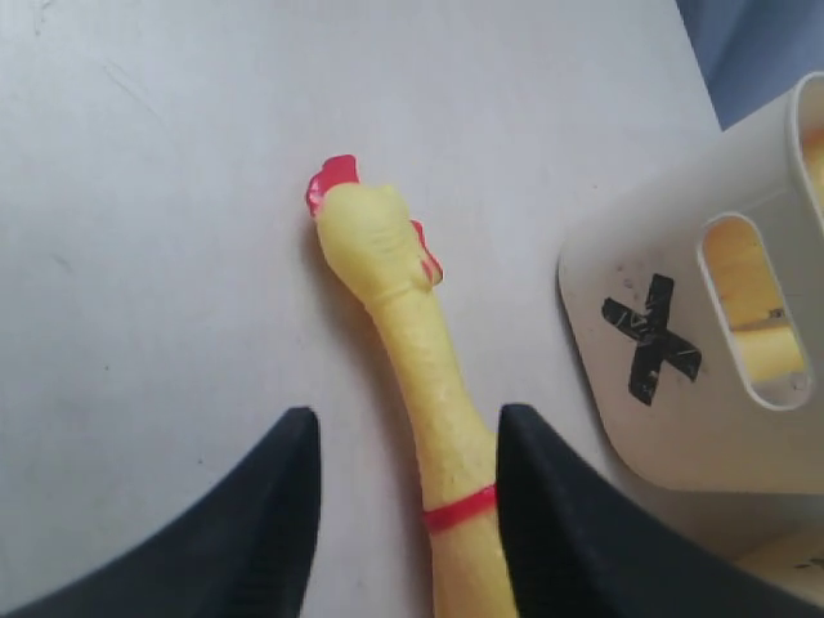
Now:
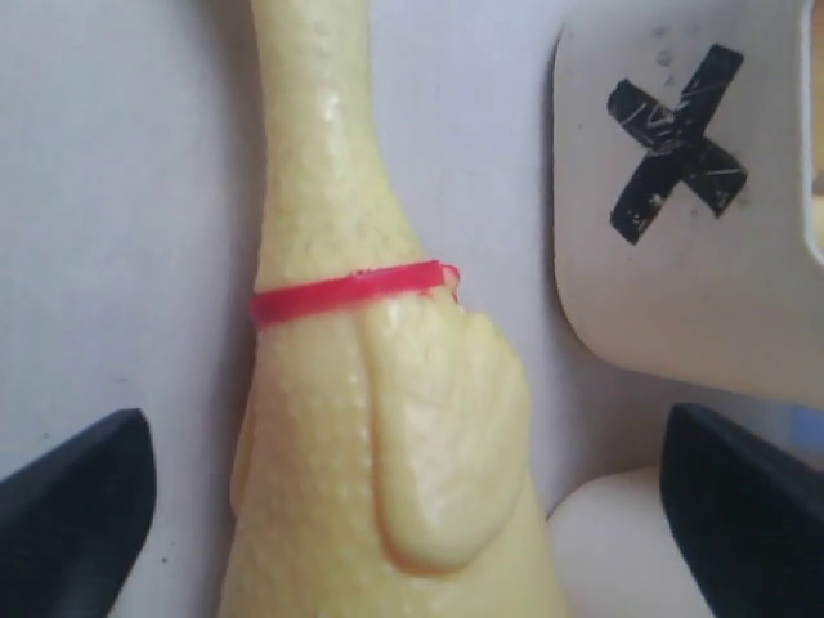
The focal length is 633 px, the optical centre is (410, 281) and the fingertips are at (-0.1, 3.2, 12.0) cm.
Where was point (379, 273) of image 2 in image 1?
[495, 486]
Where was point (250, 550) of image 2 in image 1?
out of view
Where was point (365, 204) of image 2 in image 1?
[476, 445]
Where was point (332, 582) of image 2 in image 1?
out of view
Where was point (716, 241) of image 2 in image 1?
[699, 398]
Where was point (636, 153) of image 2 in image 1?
[630, 344]
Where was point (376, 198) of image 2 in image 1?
[481, 440]
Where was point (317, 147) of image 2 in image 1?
[441, 418]
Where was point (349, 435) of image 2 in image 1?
[506, 587]
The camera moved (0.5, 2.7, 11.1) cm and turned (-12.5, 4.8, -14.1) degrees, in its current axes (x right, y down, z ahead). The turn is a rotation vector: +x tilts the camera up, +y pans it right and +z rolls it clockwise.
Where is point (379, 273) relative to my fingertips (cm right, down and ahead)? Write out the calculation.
Same point in image 1: (495, 486)
Lens distortion: small
Without the rotation = (495, 486) rotated by (12.5, -4.8, 14.1) degrees = (406, 349)
Disparity in y = 349 - 273 = 76 px
Pixels from centre = 349 - 281 = 68 px
Depth = (focal length * move down - pixels from centre * move ahead) / disparity = (633 * 2.7 - 68 * 11.1) / 76 = (1709.1 - 754.8) / 76 = 954.3 / 76 = 12.6 cm
Right of the camera = (x - centre x) * depth / focal length = (379 - 410) * 12.6 / 633 = -0.6 cm
Down from the camera = (y - centre y) * depth / focal length = (273 - 281) * 12.6 / 633 = -0.2 cm
Offset = (right, down, depth) - fingertips = (-0.6, -0.2, 12.6) - (-0.1, 3.2, 12.0) = (-0.5, -3.4, 0.6) cm
Is that point where the fingertips would close? no
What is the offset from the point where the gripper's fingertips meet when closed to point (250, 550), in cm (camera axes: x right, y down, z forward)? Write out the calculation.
Same point in image 1: out of view, so can't triangulate
Estimated depth: about 12.7 cm
Right of the camera = (x - centre x) * depth / focal length = (250 - 410) * 12.7 / 633 = -3.2 cm
Down from the camera = (y - centre y) * depth / focal length = (550 - 281) * 12.7 / 633 = 5.4 cm
Offset = (right, down, depth) - fingertips = (-3.2, 5.4, 12.7) - (-0.1, 3.2, 12.0) = (-3.1, 2.2, 0.7) cm
Is that point where the fingertips would close? no
